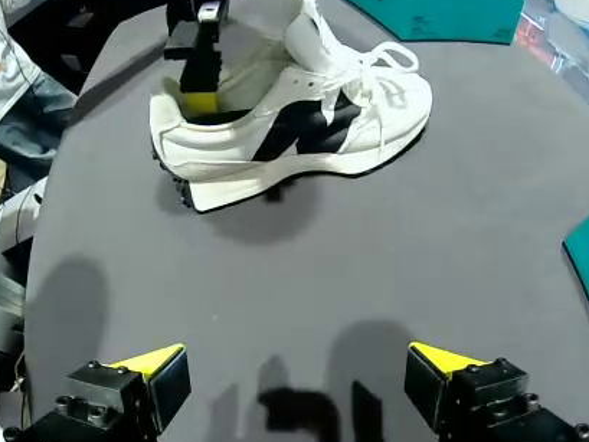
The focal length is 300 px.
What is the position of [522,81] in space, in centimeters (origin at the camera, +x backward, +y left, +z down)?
(-38.5, -39.6, -25.4)

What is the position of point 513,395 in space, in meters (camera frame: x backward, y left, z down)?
(-0.061, -0.064, 0.050)

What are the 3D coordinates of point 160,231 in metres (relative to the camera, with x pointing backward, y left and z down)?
(-0.285, 0.134, 0.009)

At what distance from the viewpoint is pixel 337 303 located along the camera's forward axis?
233 mm

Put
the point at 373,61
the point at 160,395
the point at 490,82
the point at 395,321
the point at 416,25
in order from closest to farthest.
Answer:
1. the point at 160,395
2. the point at 395,321
3. the point at 373,61
4. the point at 490,82
5. the point at 416,25

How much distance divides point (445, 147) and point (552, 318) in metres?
0.22

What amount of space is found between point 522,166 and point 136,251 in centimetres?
44.2

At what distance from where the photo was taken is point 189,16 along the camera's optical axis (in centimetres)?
14.5

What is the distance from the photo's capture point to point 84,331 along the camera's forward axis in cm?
23.4

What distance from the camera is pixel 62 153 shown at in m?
0.38

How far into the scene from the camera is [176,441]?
7.15 inches

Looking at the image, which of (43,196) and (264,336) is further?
(43,196)

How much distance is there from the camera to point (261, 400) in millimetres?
198

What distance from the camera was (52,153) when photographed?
3.008 feet

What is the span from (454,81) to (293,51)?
1.004 ft

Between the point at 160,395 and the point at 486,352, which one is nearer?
the point at 160,395

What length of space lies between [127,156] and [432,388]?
0.40 meters

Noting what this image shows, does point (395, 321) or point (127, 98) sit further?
point (127, 98)

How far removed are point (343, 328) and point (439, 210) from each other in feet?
0.47

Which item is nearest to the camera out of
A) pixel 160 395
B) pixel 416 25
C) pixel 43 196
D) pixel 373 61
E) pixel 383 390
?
pixel 160 395

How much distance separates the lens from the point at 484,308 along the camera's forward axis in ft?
0.70

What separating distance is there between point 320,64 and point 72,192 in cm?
34.7

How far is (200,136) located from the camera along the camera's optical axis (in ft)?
0.74
